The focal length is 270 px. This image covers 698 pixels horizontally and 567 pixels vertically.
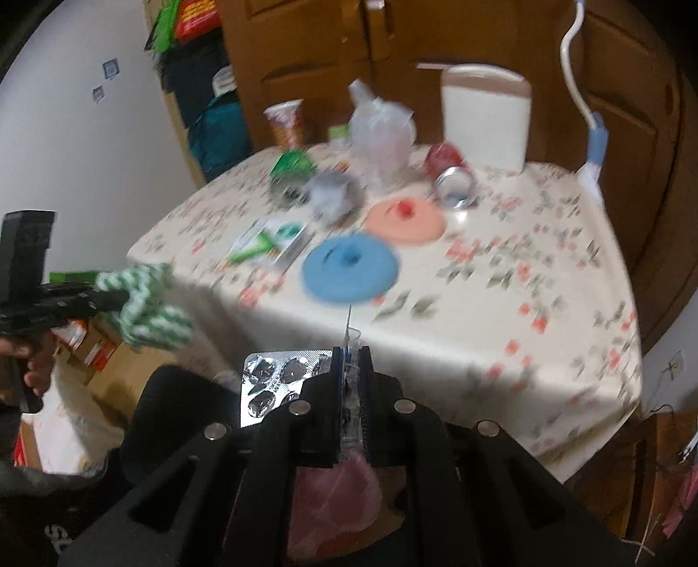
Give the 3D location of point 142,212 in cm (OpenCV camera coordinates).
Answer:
(-149.9, -57.8, 151.7)

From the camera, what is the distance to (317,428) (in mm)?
72

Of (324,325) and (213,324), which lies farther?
(213,324)

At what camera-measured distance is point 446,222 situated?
0.978ft

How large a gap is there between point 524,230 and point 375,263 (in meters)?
0.202

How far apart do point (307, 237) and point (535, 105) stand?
526 mm

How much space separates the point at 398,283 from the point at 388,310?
32 millimetres

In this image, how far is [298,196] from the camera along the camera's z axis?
0.373m

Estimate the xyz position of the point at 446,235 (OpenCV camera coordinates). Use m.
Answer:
(0.115, -0.062, 0.286)

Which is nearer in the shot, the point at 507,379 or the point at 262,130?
the point at 507,379

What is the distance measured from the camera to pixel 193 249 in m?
0.352

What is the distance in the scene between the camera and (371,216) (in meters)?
0.314

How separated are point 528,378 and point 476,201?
0.855 ft

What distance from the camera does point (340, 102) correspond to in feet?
1.716

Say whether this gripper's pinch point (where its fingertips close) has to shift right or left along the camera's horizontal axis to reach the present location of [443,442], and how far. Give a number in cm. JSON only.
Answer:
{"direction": "right", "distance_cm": 2.5}

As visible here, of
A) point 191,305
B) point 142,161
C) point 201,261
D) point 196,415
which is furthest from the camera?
point 142,161

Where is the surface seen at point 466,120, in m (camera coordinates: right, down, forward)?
(0.208, -0.293, 0.362)

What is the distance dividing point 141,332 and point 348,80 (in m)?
0.616

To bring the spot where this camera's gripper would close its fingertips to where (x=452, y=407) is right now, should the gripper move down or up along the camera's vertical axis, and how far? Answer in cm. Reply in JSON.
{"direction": "down", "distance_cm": 7.3}

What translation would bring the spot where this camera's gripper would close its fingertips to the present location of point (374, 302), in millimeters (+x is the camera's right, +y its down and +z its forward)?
(25, -26, 105)

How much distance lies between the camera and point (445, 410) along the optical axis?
9.04 inches

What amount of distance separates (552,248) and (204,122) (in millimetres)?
919

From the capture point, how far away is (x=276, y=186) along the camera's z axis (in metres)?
0.357

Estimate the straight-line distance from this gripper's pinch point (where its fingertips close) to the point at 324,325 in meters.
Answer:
0.102

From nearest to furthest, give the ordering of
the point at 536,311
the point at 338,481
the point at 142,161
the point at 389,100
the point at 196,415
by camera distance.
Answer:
the point at 536,311 → the point at 196,415 → the point at 389,100 → the point at 338,481 → the point at 142,161

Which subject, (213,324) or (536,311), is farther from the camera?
(213,324)

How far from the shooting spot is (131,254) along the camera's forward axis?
40.2 centimetres
